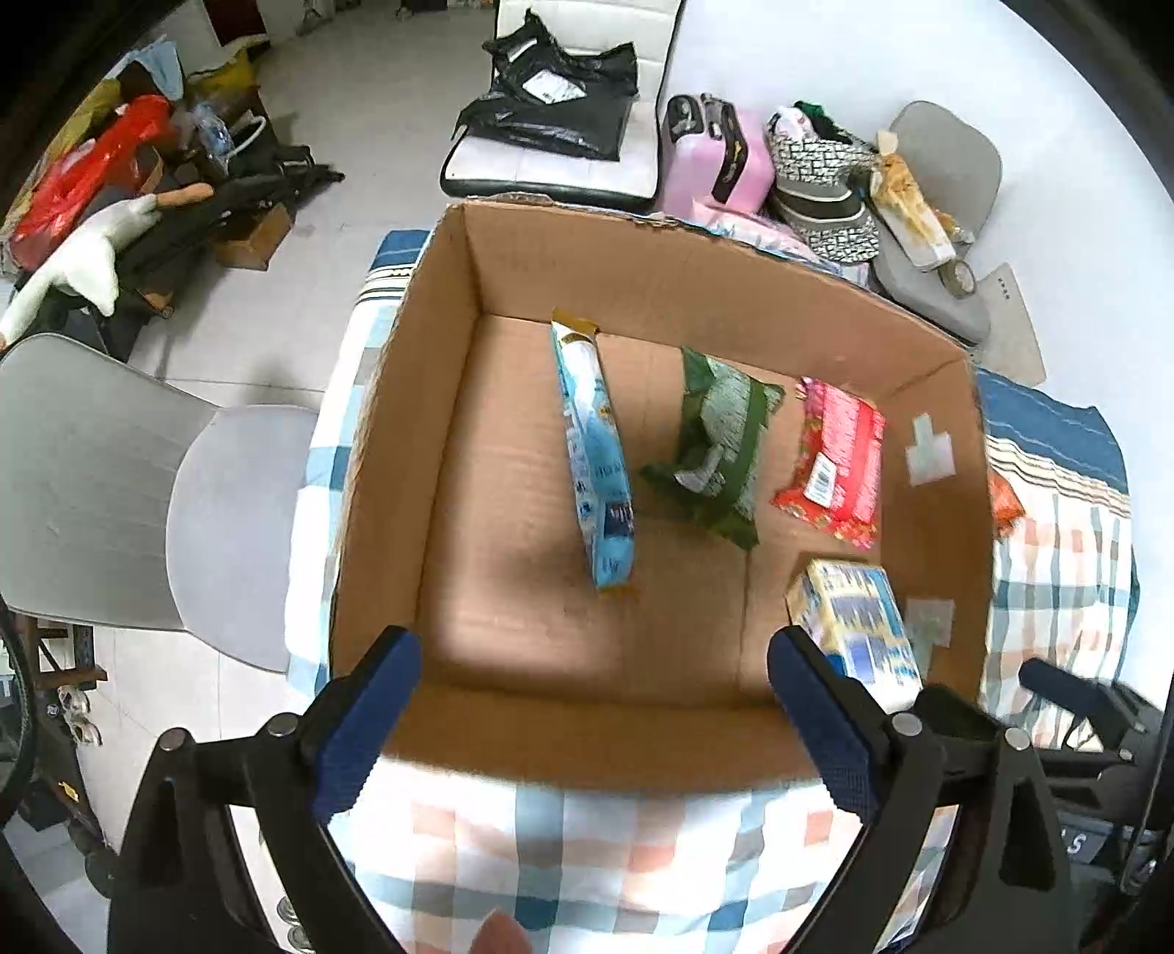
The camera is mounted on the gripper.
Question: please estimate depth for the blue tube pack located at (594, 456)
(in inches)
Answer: 9.9 inches

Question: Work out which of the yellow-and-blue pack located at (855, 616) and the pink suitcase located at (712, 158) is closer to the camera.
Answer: The yellow-and-blue pack

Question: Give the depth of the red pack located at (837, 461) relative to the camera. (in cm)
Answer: 26.9 centimetres

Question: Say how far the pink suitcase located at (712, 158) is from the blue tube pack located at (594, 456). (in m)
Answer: 0.860 metres

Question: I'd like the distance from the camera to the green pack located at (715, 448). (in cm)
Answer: 24.3 centimetres

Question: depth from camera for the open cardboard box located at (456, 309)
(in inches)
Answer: 9.1 inches

